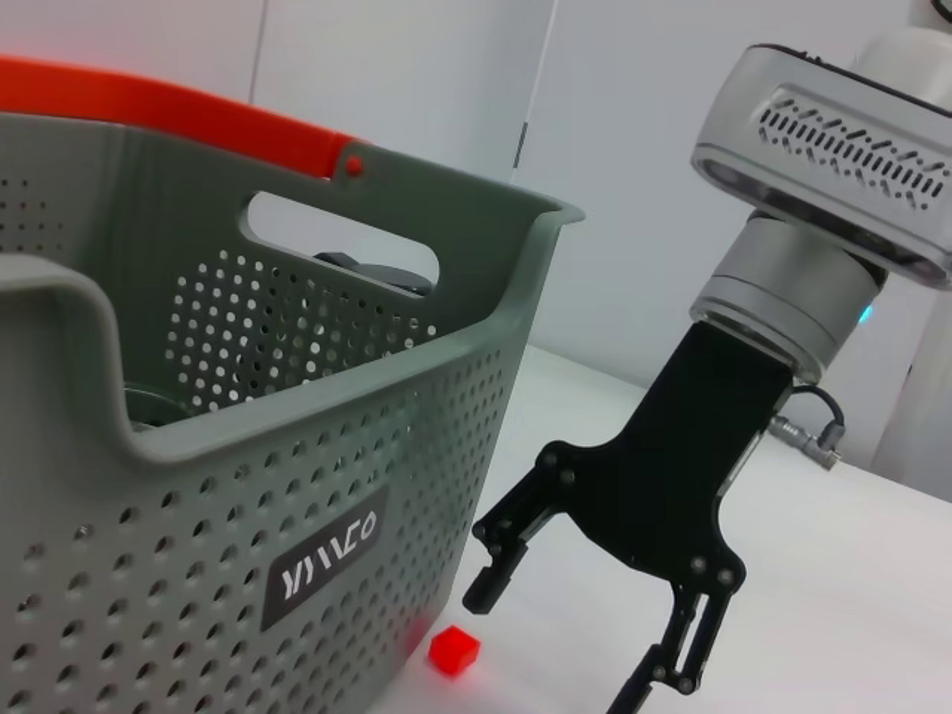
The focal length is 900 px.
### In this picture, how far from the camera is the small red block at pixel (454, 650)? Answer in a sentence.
The small red block at pixel (454, 650) lies at roughly 37.8 cm from the camera.

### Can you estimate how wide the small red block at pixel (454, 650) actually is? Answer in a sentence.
The width across the small red block at pixel (454, 650) works out to 1.8 cm.

